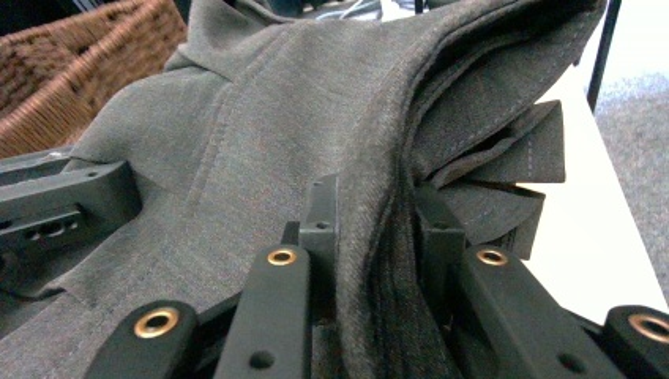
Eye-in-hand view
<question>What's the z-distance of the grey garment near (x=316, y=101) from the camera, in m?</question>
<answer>0.125</answer>
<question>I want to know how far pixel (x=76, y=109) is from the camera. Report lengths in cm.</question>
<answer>24.9</answer>
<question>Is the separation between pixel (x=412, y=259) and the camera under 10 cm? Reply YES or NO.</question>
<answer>YES</answer>
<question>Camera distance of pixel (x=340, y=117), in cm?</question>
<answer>11.6</answer>
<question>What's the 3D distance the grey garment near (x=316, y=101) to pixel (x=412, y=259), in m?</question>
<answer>0.071</answer>
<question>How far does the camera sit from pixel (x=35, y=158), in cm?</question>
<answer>12.4</answer>
